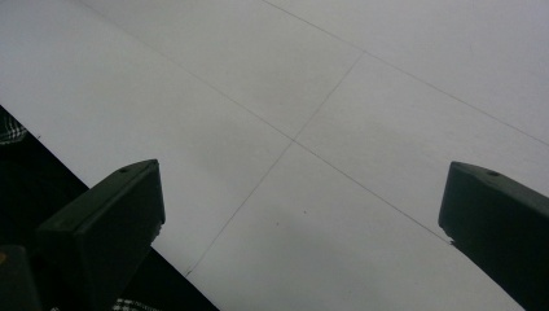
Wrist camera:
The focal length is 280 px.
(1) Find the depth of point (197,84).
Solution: roughly 21.7 cm
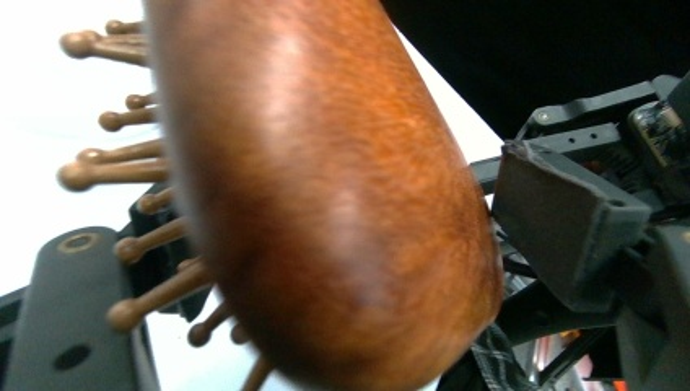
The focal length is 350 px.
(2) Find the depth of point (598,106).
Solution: roughly 16.7 cm
